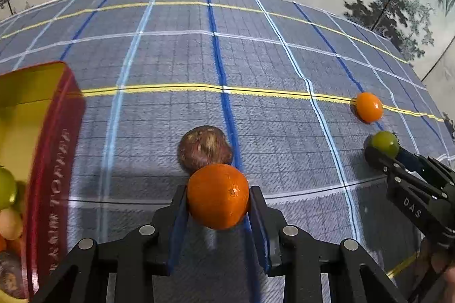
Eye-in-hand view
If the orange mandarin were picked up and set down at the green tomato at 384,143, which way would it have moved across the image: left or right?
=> Right
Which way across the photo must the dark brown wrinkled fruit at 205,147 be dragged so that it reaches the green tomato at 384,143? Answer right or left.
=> Right
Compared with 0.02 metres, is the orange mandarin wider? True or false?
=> True
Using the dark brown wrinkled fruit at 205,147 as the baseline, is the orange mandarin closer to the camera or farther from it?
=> Closer
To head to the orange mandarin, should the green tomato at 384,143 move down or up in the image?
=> Down
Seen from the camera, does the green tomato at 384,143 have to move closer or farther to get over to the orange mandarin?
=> Closer
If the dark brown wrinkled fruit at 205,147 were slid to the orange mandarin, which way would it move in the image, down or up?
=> Down
